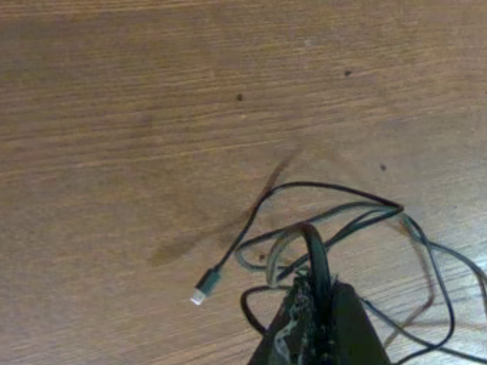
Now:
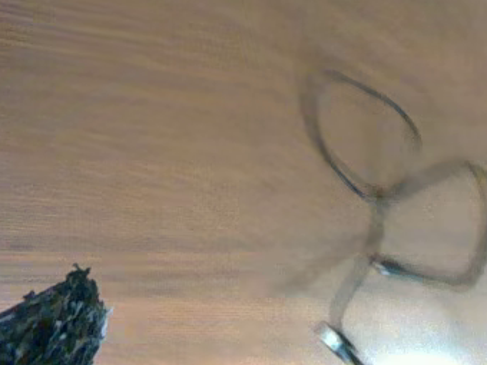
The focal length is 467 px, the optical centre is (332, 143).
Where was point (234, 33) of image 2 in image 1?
[172, 99]
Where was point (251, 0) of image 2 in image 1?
[181, 55]
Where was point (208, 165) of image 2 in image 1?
[183, 253]
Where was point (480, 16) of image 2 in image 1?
out of view
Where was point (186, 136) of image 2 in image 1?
[151, 229]
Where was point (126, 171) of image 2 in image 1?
[95, 286]
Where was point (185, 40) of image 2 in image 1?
[118, 123]
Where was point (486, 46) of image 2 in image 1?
[458, 32]
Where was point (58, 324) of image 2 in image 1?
on the gripper
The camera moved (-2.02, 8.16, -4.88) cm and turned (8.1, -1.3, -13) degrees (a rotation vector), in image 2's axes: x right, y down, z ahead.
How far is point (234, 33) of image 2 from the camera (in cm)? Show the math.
Same point in image 1: (172, 99)
Lens distortion: small
With the camera's turn undone = (172, 99) rotated by (-8.1, 1.3, 13) degrees = (191, 132)
Parallax in y = 132 - 33 = 99 px
Pixels from centre = 132 - 143 = -11 px
Depth = (focal length × move down - pixels from centre × move ahead) / parallax = (467 × 8.16 - (-11) × (-4.88)) / 99 = (3810.72 - 53.68) / 99 = 3757.04 / 99 = 37.9 cm
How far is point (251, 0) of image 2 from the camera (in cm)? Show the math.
Same point in image 1: (181, 55)
Lens distortion: small
With the camera's turn undone = (181, 55) rotated by (-8.1, 1.3, 13) degrees = (211, 92)
Parallax in y = 92 - 0 = 92 px
Pixels from centre = 92 - 143 = -51 px
Depth = (focal length × move down - pixels from centre × move ahead) / parallax = (467 × 8.16 - (-51) × (-4.88)) / 92 = (3810.72 - 248.88) / 92 = 3561.84 / 92 = 38.7 cm
